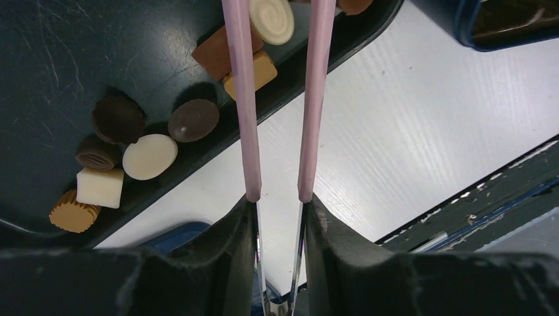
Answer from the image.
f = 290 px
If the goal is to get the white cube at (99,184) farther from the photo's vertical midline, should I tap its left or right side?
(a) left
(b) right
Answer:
(b) right
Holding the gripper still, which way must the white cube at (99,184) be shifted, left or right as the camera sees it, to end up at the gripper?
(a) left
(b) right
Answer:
(b) right
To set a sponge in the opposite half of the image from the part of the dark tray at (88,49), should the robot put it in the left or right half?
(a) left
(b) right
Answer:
(b) right
